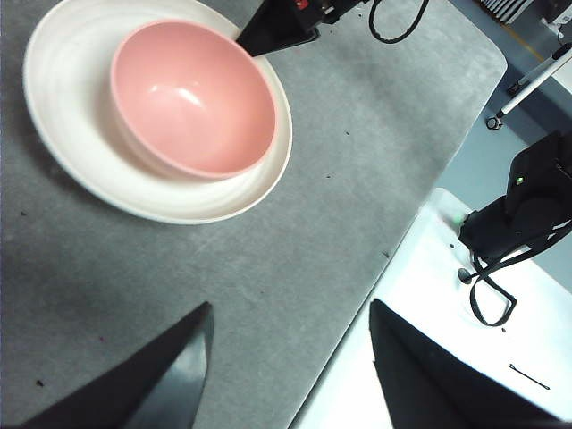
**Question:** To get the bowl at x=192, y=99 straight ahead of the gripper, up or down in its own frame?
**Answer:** up

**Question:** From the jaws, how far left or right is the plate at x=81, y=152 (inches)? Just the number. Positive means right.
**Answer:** -6.5

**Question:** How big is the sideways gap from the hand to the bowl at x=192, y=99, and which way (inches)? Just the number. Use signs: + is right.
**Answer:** -3.8

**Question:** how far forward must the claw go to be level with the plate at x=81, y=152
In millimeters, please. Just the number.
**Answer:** 207

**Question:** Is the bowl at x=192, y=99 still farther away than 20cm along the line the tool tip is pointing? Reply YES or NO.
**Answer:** YES.

